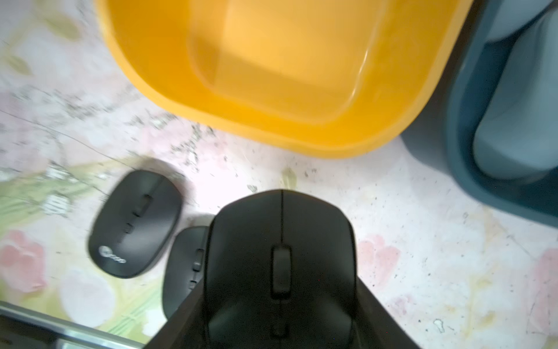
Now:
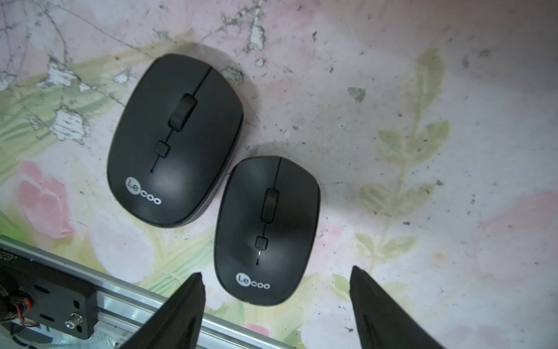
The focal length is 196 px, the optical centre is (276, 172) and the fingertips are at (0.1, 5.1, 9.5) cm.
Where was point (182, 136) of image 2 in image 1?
[141, 220]
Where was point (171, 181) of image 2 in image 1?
[133, 247]
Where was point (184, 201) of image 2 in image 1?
[142, 259]
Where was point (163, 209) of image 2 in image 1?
[126, 265]
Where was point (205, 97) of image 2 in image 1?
[157, 196]
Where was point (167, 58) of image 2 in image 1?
[135, 172]
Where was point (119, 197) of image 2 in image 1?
[92, 257]
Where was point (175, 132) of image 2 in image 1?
[137, 217]
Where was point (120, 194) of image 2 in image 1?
[94, 256]
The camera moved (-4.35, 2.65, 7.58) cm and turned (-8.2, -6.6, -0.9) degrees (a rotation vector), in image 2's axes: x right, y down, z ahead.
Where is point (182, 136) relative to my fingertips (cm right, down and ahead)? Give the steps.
In image 1: (141, 220)
Lens distortion: small, but non-square pixels can throw off triangulation
Depth by eye ≈ 9.6 cm
Right of the camera ≈ -4.6 cm
Down from the camera ≈ -1.6 cm
From the fingertips = (right, down, depth) - fingertips = (-4.6, -1.6, 9.6) - (0.1, 5.1, 9.5) = (-4.7, -6.7, 0.1) cm
Between the fingers? no
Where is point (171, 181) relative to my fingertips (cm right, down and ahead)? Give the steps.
In image 1: (133, 247)
Lens distortion: small, but non-square pixels can throw off triangulation
Depth by eye ≈ 10.1 cm
Right of the camera = (x - centre x) × depth / focal length = (171 - 276) × 10.1 / 196 = -5.4 cm
Down from the camera = (y - centre y) × depth / focal length = (181 - 172) × 10.1 / 196 = 0.5 cm
From the fingertips = (right, down, depth) - fingertips = (-5.4, 0.5, 10.1) - (0.1, 5.1, 9.5) = (-5.5, -4.6, 0.6) cm
Between the fingers? no
